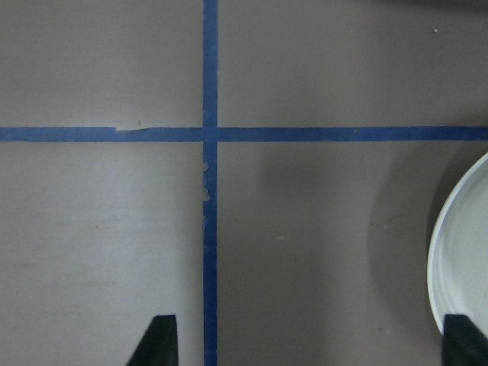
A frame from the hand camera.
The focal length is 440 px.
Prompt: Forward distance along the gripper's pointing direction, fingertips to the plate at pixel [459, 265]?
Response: approximately 6.1 in

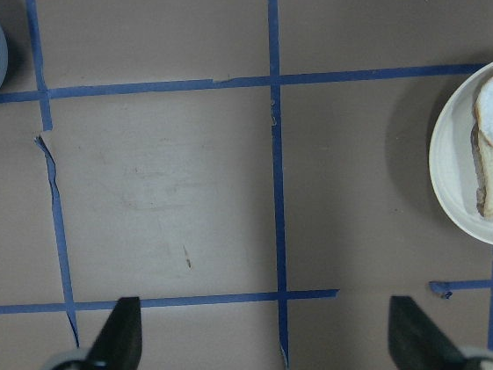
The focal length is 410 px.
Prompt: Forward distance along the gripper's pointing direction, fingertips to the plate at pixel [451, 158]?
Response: approximately 10.7 in

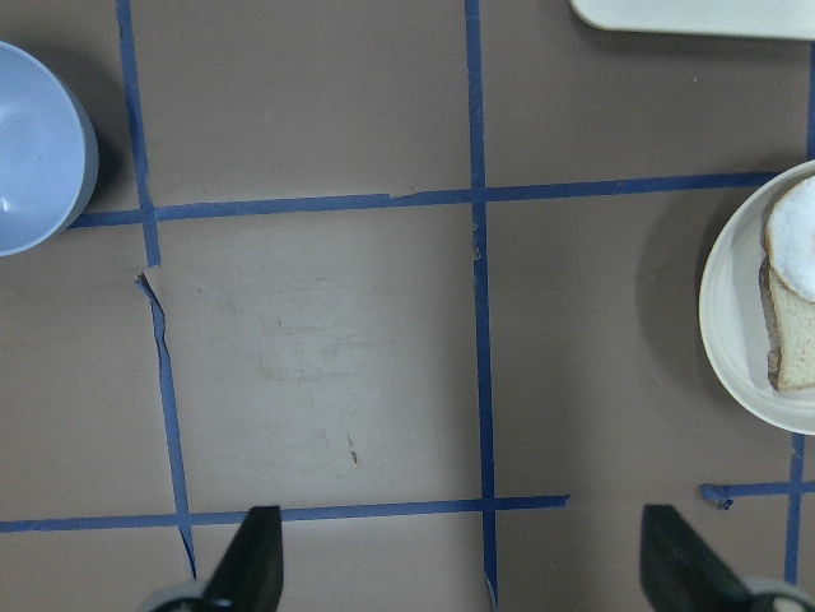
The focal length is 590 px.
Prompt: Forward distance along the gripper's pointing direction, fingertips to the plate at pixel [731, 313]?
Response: approximately 10.9 in

